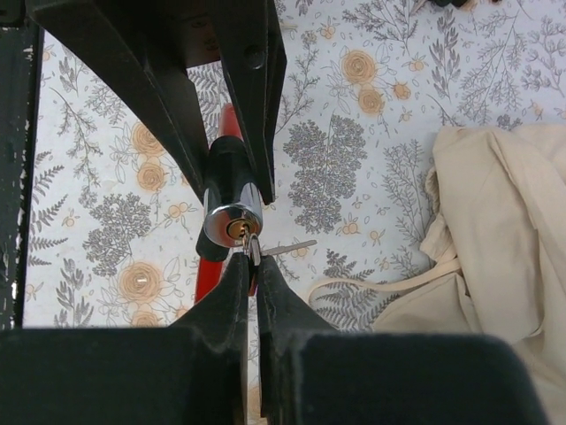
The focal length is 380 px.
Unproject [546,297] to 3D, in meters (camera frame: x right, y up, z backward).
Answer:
(0.231, -0.075, -0.349)

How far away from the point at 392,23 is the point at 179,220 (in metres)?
0.326

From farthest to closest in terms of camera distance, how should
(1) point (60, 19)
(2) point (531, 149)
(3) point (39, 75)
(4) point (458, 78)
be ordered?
(4) point (458, 78)
(3) point (39, 75)
(2) point (531, 149)
(1) point (60, 19)

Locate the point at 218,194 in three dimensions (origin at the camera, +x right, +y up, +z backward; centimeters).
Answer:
(-2.7, 0.8, -15.8)

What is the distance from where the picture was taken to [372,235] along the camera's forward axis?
411 mm

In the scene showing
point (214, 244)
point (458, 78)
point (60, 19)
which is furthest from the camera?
point (458, 78)

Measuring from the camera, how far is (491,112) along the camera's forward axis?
452 mm

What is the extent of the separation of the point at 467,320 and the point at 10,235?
1.447 ft

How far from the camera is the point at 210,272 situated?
19.4cm

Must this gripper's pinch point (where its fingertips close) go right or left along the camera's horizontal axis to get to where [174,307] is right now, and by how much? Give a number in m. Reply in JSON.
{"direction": "left", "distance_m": 0.096}

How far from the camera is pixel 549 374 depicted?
358 mm

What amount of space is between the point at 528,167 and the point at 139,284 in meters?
0.371

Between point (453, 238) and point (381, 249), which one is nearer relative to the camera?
point (453, 238)

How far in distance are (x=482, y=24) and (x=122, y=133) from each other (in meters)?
0.429

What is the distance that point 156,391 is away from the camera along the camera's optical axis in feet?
0.099

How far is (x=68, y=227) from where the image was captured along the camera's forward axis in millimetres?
360

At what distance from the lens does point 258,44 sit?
0.137 m

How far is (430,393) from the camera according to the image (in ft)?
0.103

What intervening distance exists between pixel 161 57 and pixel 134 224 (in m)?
0.245

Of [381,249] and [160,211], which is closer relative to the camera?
[160,211]

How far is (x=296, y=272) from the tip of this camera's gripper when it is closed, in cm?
24.8

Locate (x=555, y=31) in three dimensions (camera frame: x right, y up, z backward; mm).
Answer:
(326, 217, -479)

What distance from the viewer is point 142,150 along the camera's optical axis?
0.381m

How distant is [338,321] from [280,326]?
33.1cm

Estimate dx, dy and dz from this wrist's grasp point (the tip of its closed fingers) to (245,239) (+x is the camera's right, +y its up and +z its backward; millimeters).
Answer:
(-5, 9, -9)

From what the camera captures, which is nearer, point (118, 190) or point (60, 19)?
point (60, 19)

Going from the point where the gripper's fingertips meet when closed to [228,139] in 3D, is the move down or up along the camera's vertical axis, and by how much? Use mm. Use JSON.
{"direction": "up", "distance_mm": 57}
